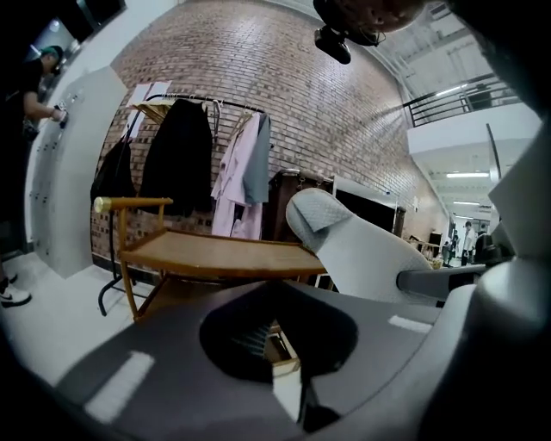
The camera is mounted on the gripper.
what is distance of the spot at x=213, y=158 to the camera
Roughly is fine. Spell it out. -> ninety centimetres
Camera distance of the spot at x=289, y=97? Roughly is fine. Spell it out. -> one hundred two centimetres
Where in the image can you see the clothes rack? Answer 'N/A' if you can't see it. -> x=198, y=164
